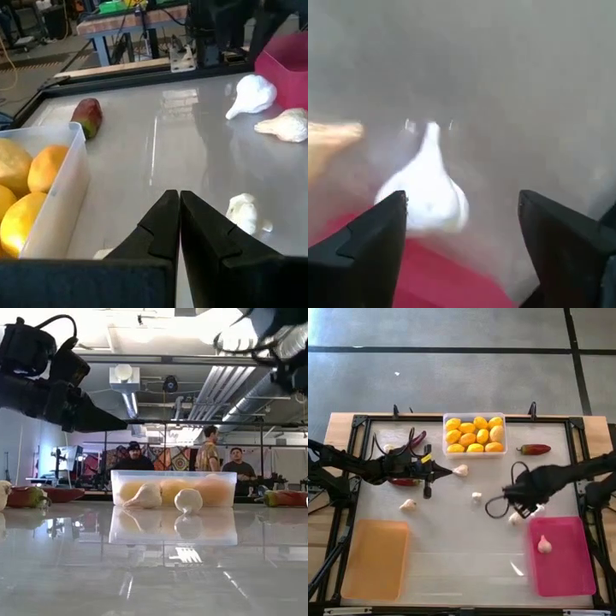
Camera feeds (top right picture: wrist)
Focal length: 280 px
Fingertips to the garlic bulb at 426,192: how far? A rough figure will do. -> About 6 centimetres.
